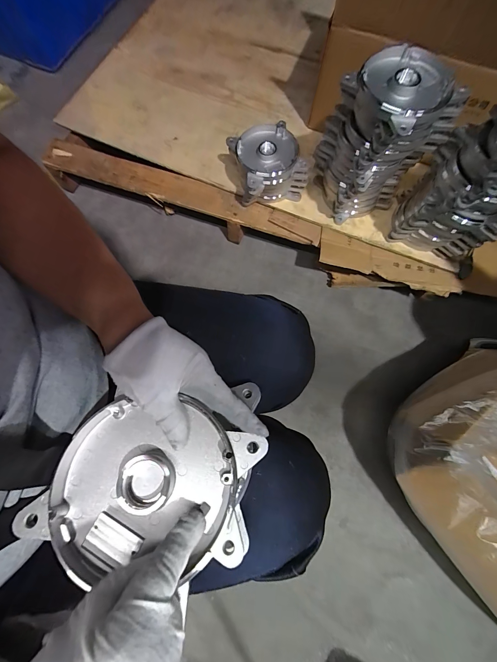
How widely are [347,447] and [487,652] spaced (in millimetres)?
409

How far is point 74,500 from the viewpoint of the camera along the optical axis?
0.220 meters

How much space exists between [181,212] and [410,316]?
0.673m

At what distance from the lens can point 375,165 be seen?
0.499 metres

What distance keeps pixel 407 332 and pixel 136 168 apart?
795 millimetres

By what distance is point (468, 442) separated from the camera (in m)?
0.428

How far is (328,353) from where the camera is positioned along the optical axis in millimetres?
690

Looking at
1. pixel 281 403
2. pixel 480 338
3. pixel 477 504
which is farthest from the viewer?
pixel 480 338

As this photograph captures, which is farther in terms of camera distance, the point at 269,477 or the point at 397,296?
the point at 397,296

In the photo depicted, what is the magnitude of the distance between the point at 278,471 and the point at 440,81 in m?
0.592

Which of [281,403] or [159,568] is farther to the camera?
[281,403]

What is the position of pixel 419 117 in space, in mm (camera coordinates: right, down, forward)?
(244, -307, 398)

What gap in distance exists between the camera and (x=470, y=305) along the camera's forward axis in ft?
2.270

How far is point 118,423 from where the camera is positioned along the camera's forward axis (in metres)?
0.242

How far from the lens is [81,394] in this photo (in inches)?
9.93

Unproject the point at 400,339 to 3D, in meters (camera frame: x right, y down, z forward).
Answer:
(0.380, 0.022, 0.694)

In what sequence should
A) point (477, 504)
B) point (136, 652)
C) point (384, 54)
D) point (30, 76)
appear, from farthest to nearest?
point (30, 76), point (384, 54), point (477, 504), point (136, 652)

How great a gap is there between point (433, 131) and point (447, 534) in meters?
0.640

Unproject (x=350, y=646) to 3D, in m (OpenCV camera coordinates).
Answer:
(0.192, 0.594, 0.523)

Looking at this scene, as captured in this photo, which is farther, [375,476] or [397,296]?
[397,296]

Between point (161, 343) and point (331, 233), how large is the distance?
0.570 metres

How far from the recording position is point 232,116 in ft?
2.422

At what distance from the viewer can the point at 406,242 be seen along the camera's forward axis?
2.055 ft
